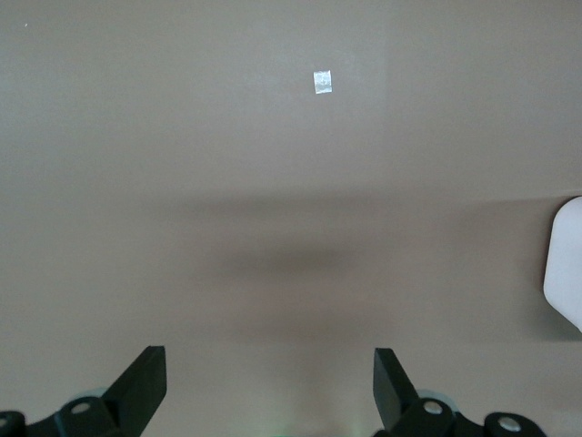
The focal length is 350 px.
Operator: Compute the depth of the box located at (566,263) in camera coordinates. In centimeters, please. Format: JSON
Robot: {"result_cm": 51.9}
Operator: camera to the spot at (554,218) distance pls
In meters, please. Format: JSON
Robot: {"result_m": 0.536}
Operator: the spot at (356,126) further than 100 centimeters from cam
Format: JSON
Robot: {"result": false}
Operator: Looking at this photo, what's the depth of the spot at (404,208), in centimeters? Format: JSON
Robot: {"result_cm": 53.5}
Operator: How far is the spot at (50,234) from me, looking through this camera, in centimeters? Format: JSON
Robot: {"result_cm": 55.3}
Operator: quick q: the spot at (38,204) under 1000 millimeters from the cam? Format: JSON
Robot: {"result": true}
